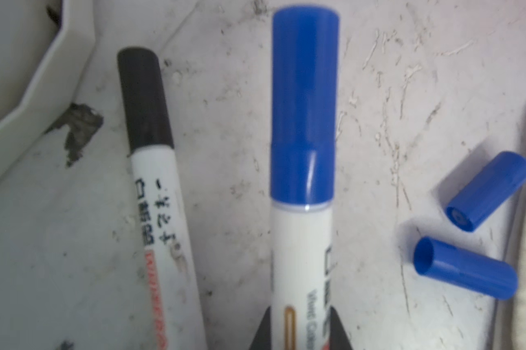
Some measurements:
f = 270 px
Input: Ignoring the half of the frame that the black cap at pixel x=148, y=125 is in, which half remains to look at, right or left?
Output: right
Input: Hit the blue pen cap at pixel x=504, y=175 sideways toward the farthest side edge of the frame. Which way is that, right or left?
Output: left
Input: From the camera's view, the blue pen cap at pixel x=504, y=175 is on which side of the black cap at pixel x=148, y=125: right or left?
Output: right
